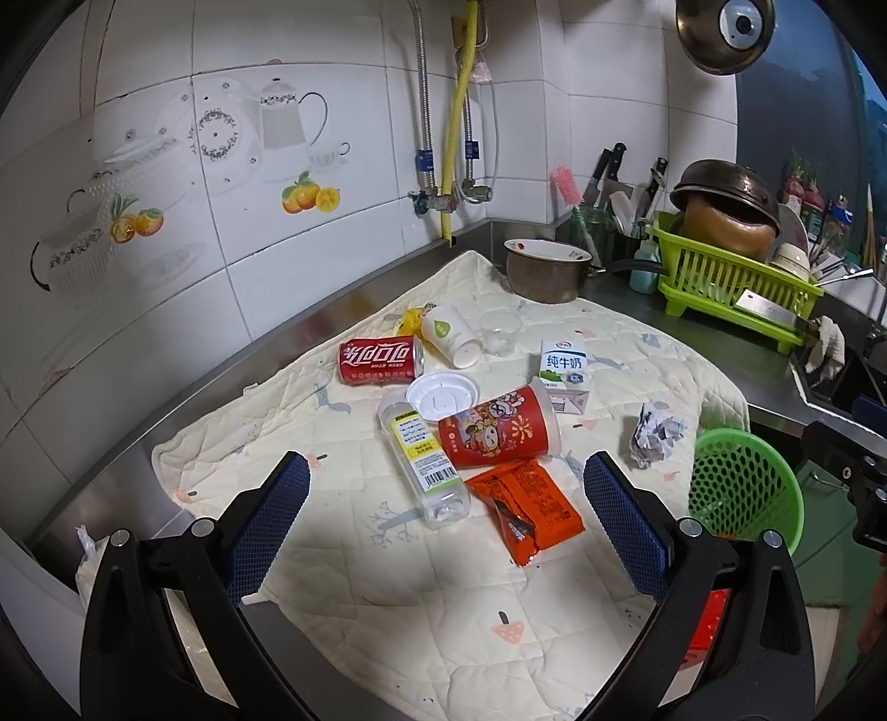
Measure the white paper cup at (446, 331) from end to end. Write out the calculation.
Actual size ≈ 10.1 cm
Opposite edges: (430, 310), (472, 364)
Size in the image = sqrt((472 - 430)^2 + (364 - 310)^2) = 68 px
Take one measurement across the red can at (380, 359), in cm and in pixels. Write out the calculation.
Actual size ≈ 6.1 cm
Opposite edges: (380, 338), (382, 384)
Size in the image = sqrt((382 - 380)^2 + (384 - 338)^2) = 46 px
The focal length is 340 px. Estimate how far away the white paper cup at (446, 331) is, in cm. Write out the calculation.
Depth = focal length * actual size / size in the image = 340 * 10.1 / 68 = 50.5 cm
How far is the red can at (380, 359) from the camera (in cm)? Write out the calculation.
Depth = focal length * actual size / size in the image = 340 * 6.1 / 46 = 45.1 cm
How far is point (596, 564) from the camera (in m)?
0.25
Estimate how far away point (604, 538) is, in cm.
27.0
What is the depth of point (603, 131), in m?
0.70
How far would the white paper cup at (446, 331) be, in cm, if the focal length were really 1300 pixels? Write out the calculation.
Depth = focal length * actual size / size in the image = 1300 * 10.1 / 68 = 193.1 cm
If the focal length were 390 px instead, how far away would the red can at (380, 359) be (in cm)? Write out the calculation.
Depth = focal length * actual size / size in the image = 390 * 6.1 / 46 = 51.7 cm
